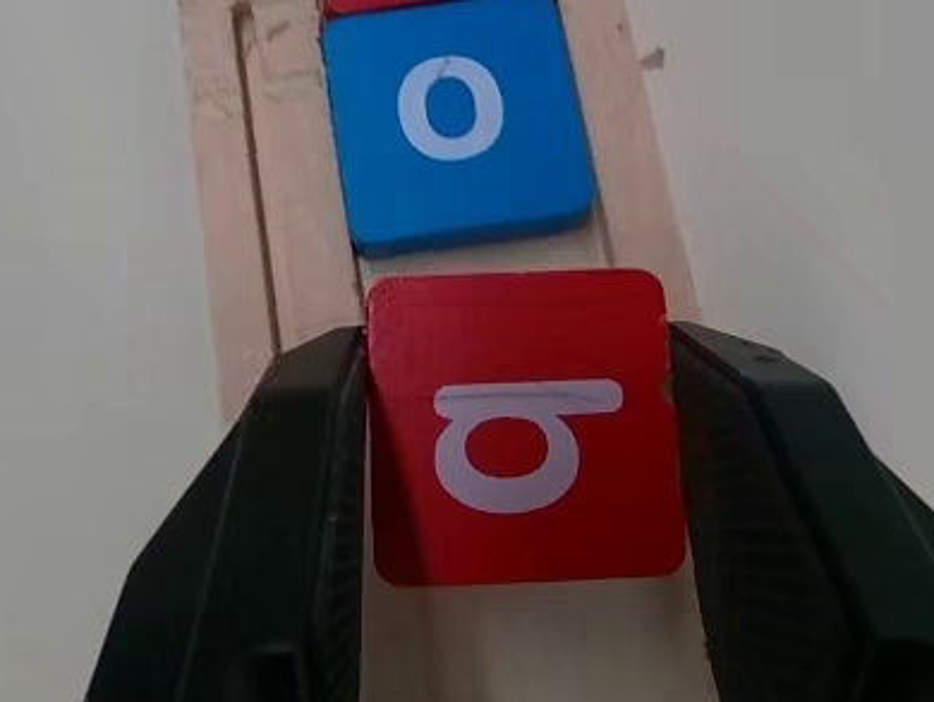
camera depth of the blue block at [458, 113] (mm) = 118
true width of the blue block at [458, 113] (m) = 0.031
